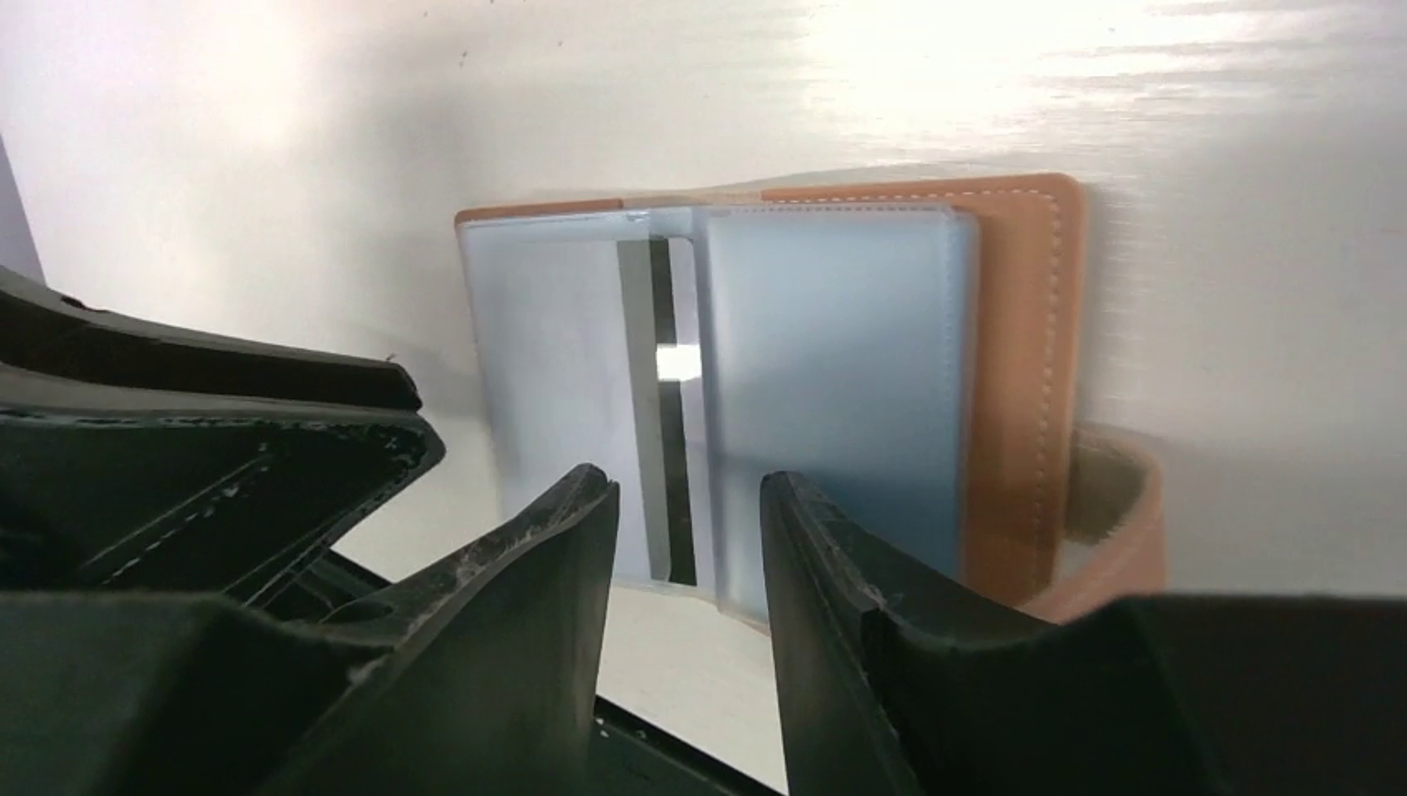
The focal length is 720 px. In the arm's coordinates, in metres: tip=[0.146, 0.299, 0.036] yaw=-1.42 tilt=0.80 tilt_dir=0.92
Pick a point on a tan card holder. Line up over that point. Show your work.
Tan card holder: pixel (1062, 481)
Going straight down, the gripper lands at: (734, 453)
Error right in the picture ~ 0.067 m
Error up in the picture ~ 0.009 m (measured in the arm's xy plane; from this camera angle, the point appears below the landing spot)
Picture right, in the arm's axes = (cos(yaw), sin(yaw)) = (cos(-1.42), sin(-1.42)) = (0.150, -0.989)
Picture up, in the arm's axes = (-sin(yaw), cos(yaw)) = (0.989, 0.150)
Move = error right * picture right + error up * picture up = 0.067 * (0.150, -0.989) + 0.009 * (0.989, 0.150) = (0.019, -0.065) m
New position = tip + move = (0.146, 0.299) + (0.019, -0.065) = (0.165, 0.234) m
Distance to move = sqrt(0.019**2 + (-0.065)**2) = 0.068 m
Already lined up (within 0.02 m)? 0.068 >= 0.02, so no
